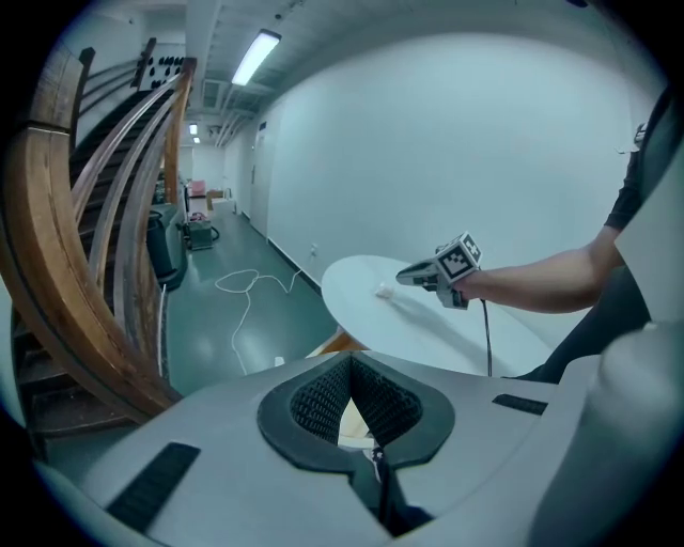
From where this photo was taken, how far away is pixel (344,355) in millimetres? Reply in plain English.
About 99 mm.

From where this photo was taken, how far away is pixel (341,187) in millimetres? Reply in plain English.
About 1108 mm.

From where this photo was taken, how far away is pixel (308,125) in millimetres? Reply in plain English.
About 1202 mm.

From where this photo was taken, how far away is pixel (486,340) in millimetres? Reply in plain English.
About 379 mm.

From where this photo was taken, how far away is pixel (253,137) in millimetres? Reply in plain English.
About 2227 mm.

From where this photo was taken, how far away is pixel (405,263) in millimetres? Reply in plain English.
About 740 mm.

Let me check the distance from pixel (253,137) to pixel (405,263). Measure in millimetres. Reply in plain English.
My estimate is 3524 mm.

